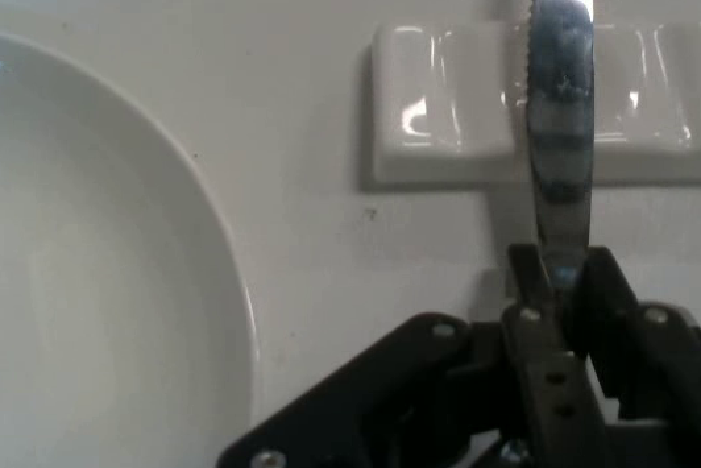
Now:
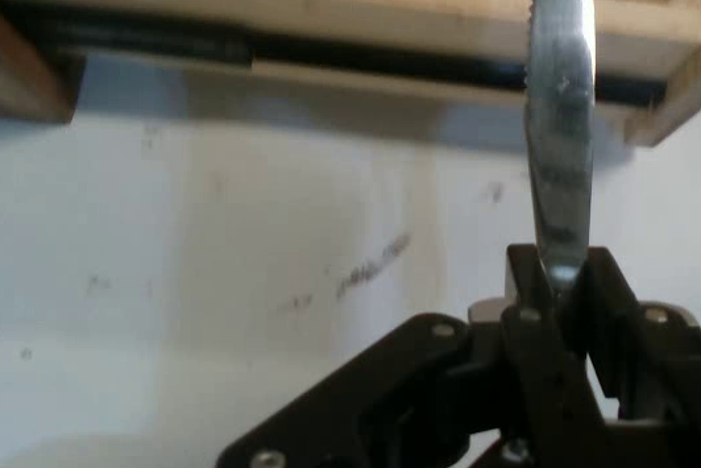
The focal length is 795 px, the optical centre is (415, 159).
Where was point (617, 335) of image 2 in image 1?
on the gripper
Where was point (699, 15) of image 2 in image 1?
out of view
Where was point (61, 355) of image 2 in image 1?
out of view
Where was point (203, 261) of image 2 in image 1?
out of view
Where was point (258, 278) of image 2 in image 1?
out of view
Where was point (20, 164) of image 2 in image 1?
out of view
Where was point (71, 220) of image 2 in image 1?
out of view
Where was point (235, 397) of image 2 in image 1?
out of view
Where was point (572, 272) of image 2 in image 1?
moved
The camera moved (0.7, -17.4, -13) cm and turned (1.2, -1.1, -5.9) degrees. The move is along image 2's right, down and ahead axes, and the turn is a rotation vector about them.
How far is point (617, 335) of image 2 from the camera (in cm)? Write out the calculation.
Match in image 1: it moves with the camera, so can't triangulate
Depth: about 14.6 cm
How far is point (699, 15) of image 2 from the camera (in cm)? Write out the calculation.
Match in image 1: out of view, so can't triangulate
Depth: about 33.0 cm
